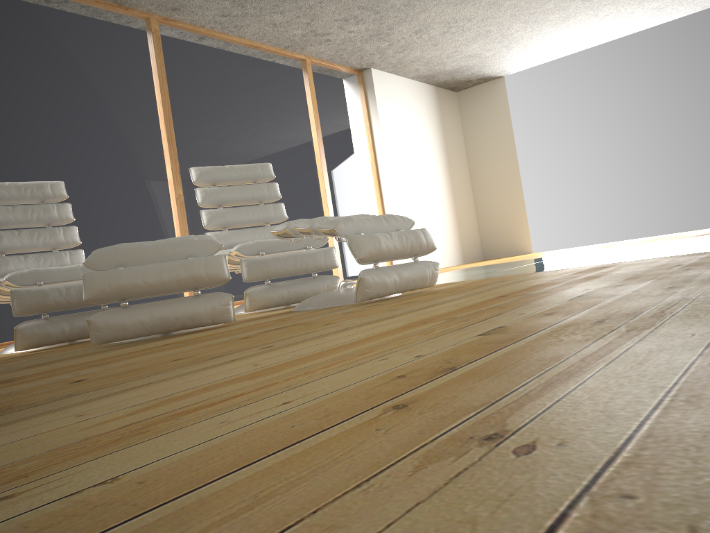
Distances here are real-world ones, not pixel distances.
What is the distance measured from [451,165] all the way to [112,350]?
266 inches

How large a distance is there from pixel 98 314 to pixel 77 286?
27.4 inches

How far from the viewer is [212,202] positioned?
3.92 meters

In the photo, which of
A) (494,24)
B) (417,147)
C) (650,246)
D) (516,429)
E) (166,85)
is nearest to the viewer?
(516,429)

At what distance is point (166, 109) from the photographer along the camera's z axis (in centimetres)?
497

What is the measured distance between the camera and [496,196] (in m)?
8.59

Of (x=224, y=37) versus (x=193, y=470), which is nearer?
(x=193, y=470)

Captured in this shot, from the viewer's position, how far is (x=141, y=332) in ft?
7.96

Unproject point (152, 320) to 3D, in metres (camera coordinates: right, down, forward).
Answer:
(-0.80, 0.29, 2.43)

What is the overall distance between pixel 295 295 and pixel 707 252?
78.1 inches

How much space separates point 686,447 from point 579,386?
0.71 feet

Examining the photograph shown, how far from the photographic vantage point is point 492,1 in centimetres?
580

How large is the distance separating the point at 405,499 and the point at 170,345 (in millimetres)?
1736

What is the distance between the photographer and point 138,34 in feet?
16.0

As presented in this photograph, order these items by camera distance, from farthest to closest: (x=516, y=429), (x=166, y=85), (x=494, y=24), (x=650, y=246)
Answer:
(x=494, y=24), (x=166, y=85), (x=650, y=246), (x=516, y=429)

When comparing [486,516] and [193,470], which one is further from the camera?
[193,470]

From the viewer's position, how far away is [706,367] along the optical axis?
634 millimetres

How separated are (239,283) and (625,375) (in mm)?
4865

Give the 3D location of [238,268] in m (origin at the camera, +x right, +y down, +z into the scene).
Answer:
(-0.69, 0.12, 3.62)

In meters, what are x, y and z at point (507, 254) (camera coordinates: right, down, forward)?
(2.13, 0.09, 8.54)

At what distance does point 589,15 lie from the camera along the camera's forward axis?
21.5ft

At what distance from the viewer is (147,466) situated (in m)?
0.58

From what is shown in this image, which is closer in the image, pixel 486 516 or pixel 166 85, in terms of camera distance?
pixel 486 516
